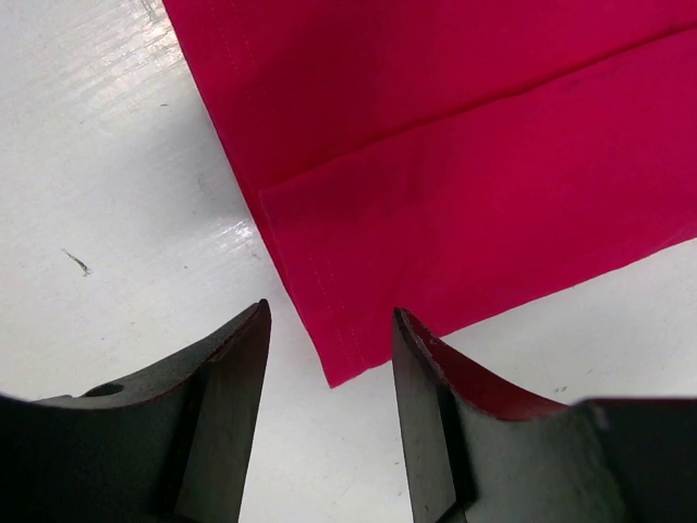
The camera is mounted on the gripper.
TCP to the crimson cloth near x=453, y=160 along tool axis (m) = 0.07
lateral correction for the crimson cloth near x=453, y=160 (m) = right: 0.05
